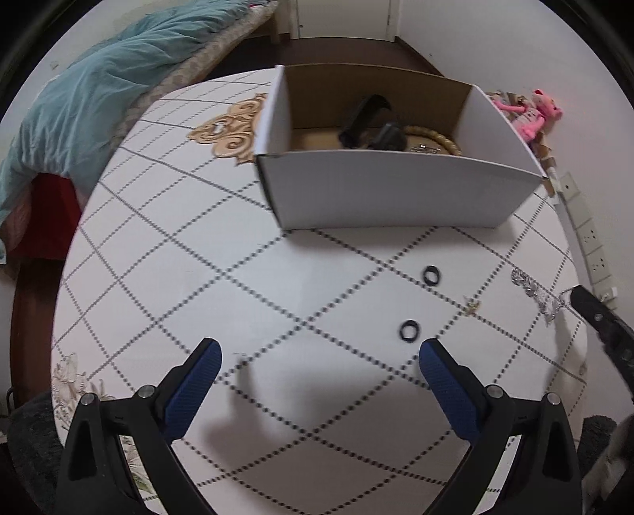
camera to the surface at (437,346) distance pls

Approximately 0.099 metres.

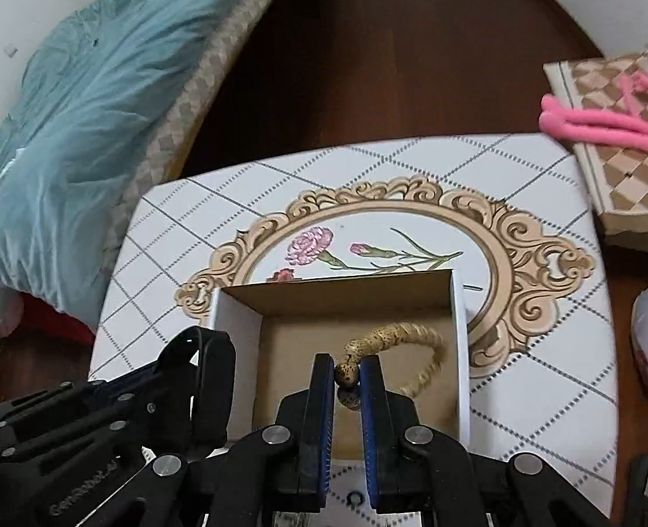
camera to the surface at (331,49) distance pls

Approximately 1.285 metres.

